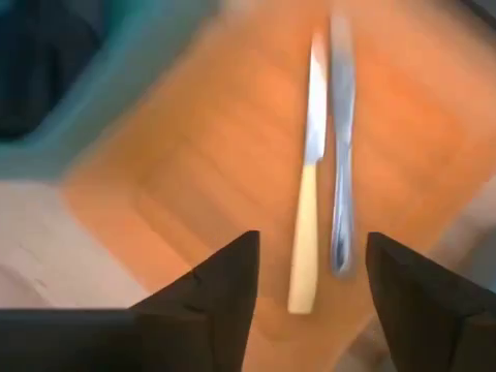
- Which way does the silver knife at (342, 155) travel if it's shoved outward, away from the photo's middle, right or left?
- right
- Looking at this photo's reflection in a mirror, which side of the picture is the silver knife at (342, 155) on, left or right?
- left
